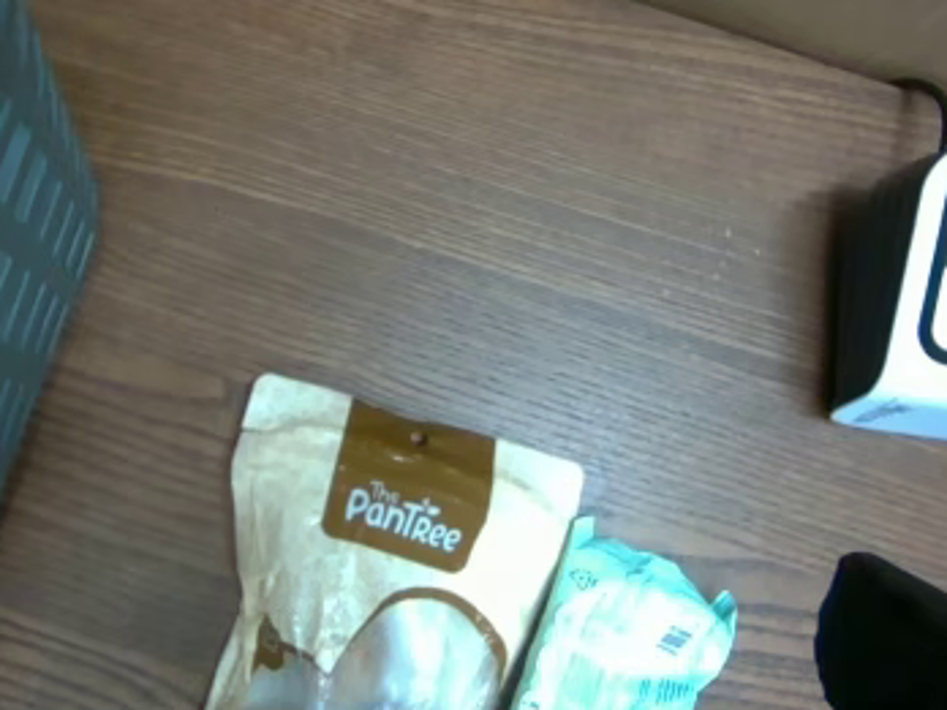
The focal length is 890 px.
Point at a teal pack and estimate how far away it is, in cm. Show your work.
Location: (635, 640)
Edge pixels: (536, 639), (695, 695)
Size in pixels = √((695 − 536)² + (695 − 639)²) = 169 px
Physical size ≈ 7.3 cm
Depth = focal length × physical size ÷ size in pixels = 890 × 7.3 ÷ 169 = 38.4 cm
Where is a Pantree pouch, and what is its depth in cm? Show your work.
Location: (404, 512)
Edge pixels: (241, 573), (520, 649)
Size in pixels = √((520 − 241)² + (649 − 573)²) = 289 px
Physical size ≈ 12.2 cm
Depth = focal length × physical size ÷ size in pixels = 890 × 12.2 ÷ 289 = 37.6 cm
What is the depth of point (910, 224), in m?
0.365
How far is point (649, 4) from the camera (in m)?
0.464
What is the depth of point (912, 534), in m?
0.411
